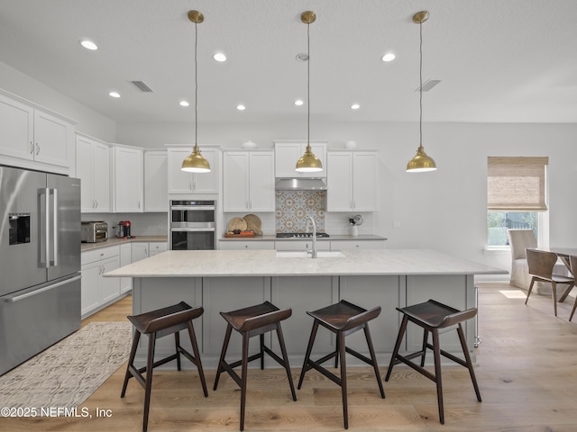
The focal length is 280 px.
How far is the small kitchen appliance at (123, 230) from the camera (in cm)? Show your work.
Opposite edges: (123, 220), (123, 238)
Real span ≈ 31.0 cm
Span in pixels = 238 − 220 = 18 px
Depth = focal length × real span ÷ span in pixels = 280 × 31.0 ÷ 18 = 482.2 cm
